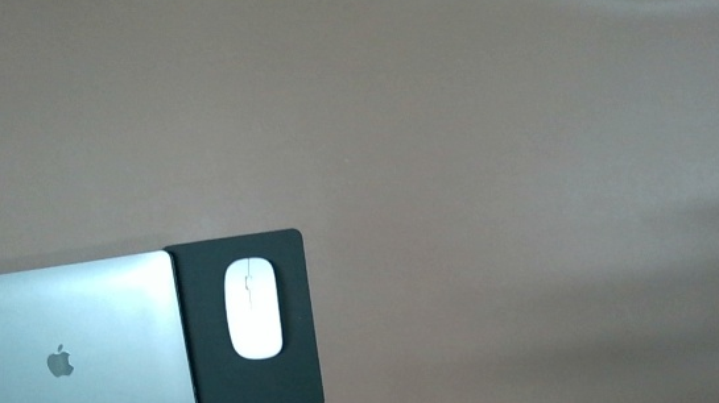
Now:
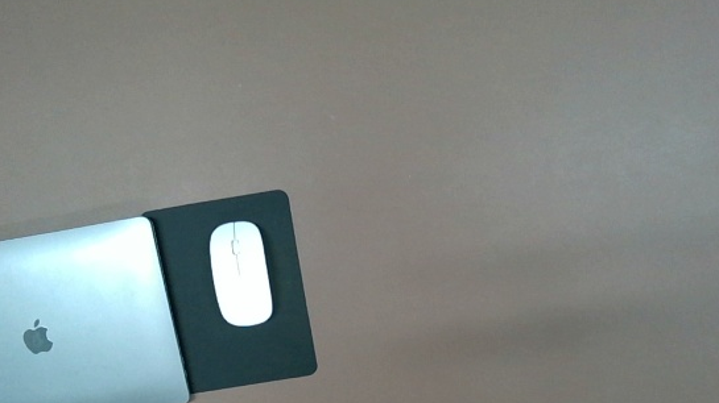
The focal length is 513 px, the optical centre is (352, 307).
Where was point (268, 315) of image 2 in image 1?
[278, 349]
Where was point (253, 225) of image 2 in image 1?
[267, 262]
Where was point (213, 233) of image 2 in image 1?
[228, 268]
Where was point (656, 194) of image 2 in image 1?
[670, 241]
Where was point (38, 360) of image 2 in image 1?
[59, 383]
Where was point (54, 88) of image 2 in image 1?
[89, 130]
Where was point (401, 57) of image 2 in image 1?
[415, 104]
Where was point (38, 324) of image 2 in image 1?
[62, 349]
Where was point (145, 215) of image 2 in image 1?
[166, 249]
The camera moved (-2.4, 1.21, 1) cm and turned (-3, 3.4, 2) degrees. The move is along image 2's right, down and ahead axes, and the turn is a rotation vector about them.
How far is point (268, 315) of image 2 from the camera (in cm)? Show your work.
In image 1: (278, 349)
Lens distortion: small
Corrected for the turn = (278, 349) rotated by (3, -3.4, -2) degrees = (248, 325)
Parallax in x = 248 - 268 = -20 px
Pixels from centre = 248 - 352 = -104 px
Depth = (focal length × move right - pixels from centre × move ahead) / parallax = (513 × (-2.4) - (-104) × 1) / (-20) = (-1231.2 - (-104)) / (-20) = -1127.2 / (-20) = 56.4 cm
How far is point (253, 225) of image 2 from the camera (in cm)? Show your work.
In image 1: (267, 262)
Lens distortion: small
Corrected for the turn = (267, 262) rotated by (3, -3.4, -2) degrees = (233, 238)
Parallax in x = 233 - 253 = -20 px
Pixels from centre = 233 - 352 = -119 px
Depth = (focal length × move right - pixels from centre × move ahead) / parallax = (513 × (-2.4) - (-119) × 1) / (-20) = (-1231.2 - (-119)) / (-20) = -1112.2 / (-20) = 55.6 cm
